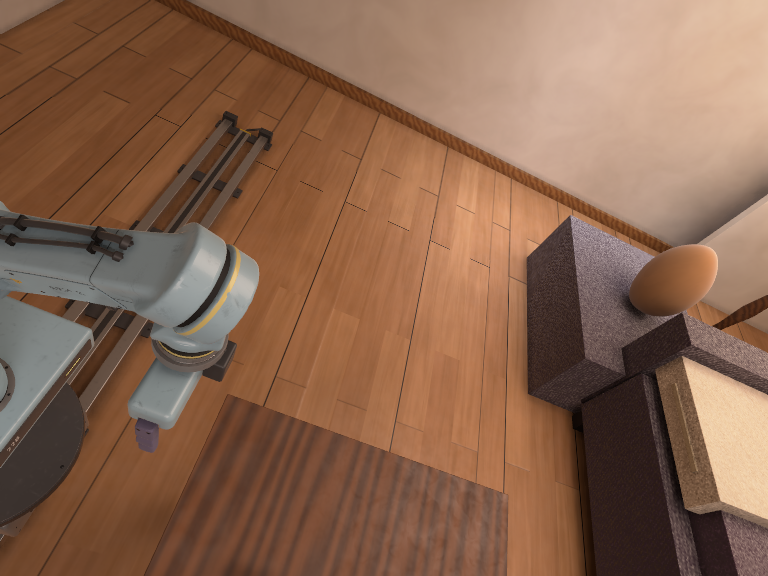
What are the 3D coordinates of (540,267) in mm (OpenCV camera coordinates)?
(894, -117, 2642)

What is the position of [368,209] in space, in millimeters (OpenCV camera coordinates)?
(-86, -433, 2553)

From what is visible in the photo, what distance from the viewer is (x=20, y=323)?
0.99 m

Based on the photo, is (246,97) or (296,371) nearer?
(296,371)

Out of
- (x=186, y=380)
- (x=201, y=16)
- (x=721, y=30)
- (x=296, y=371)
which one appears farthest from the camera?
(x=201, y=16)

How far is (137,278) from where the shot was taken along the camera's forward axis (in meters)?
0.36

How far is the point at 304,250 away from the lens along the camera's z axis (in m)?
2.22

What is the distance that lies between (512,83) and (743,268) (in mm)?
1984

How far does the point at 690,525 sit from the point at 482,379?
92.6cm

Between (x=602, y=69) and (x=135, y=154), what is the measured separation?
101.37 inches

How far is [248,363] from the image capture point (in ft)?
5.88

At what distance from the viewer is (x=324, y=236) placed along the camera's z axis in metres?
2.32

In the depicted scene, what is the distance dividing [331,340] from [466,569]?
1.20m

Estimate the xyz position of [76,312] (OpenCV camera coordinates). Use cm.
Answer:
(-107.3, 8.6, 161.4)

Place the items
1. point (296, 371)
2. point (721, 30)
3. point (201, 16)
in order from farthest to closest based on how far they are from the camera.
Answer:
1. point (201, 16)
2. point (721, 30)
3. point (296, 371)

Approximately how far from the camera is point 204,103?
252.1cm

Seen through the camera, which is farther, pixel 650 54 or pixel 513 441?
pixel 650 54

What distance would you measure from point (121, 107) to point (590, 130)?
2718 millimetres

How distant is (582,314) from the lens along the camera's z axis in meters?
2.11

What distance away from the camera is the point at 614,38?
2.57m

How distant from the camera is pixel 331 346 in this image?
1978 millimetres

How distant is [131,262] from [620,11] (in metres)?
2.95

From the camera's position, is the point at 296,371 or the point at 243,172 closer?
the point at 296,371
